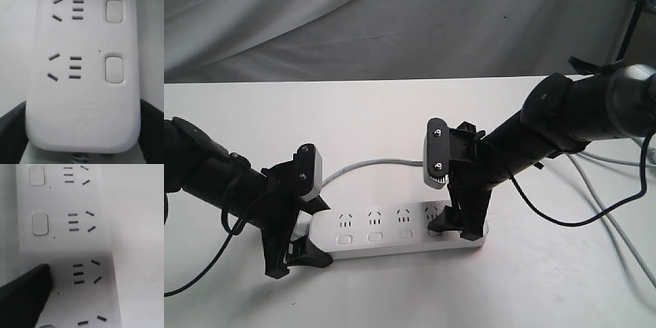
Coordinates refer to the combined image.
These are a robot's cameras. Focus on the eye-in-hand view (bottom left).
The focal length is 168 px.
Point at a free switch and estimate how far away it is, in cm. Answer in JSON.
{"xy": [40, 224], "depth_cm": 12.2}
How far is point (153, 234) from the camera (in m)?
0.175
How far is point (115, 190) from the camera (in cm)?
17.2
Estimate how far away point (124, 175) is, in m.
0.176
